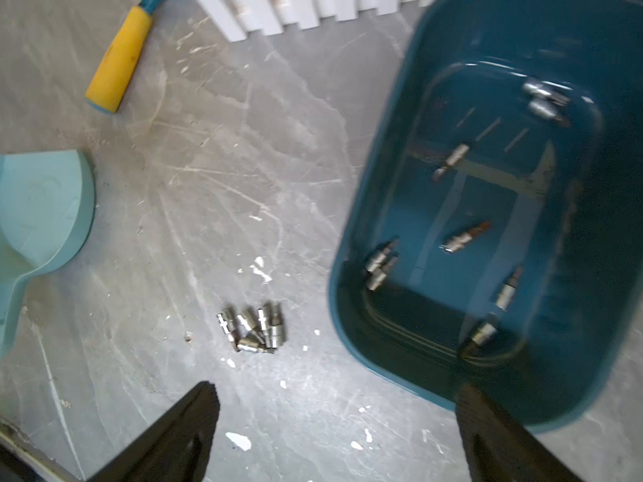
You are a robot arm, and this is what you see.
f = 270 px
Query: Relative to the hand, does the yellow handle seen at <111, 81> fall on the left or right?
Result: left
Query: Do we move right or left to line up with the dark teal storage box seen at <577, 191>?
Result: right
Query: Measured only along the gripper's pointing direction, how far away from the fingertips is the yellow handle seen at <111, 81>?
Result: approx. 9.6 inches
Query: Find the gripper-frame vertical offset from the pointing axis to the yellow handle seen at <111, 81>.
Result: 4.0 inches up
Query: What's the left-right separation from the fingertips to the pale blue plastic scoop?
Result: 13.5 inches to the left
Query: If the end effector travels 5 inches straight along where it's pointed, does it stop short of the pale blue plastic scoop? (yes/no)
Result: yes
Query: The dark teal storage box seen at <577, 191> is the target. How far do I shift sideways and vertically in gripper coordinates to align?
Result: 7.2 inches to the right, 1.1 inches up
